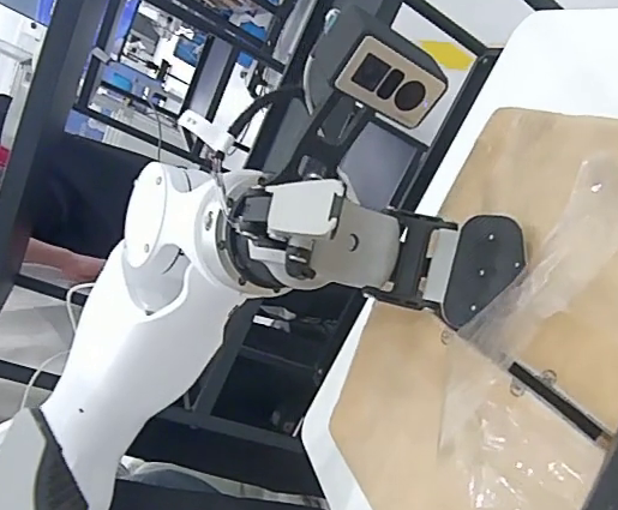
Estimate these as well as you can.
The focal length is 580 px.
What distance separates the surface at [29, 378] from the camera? The distance between the camera and the surface at [29, 378] comes out to 889mm.
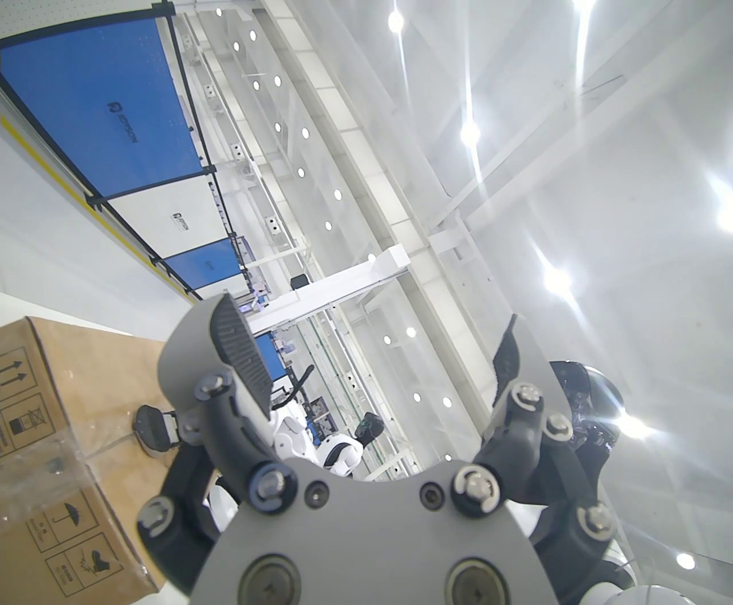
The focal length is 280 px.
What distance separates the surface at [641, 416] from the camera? The distance between the camera and the surface at [641, 416] comes out to 3104mm.
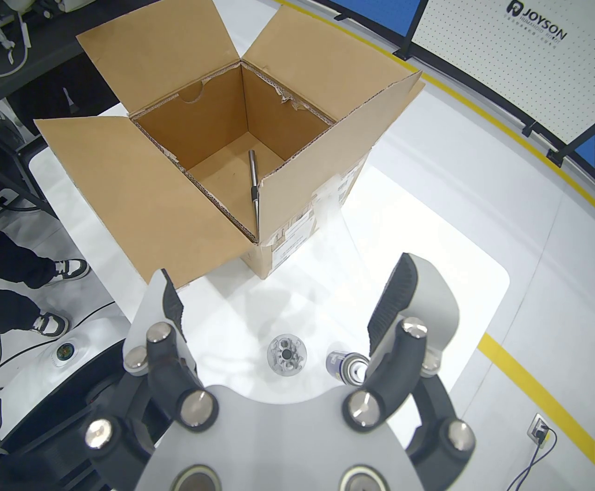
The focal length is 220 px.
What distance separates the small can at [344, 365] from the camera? The distance between the camera and the small can at [344, 365] comes out to 285mm.
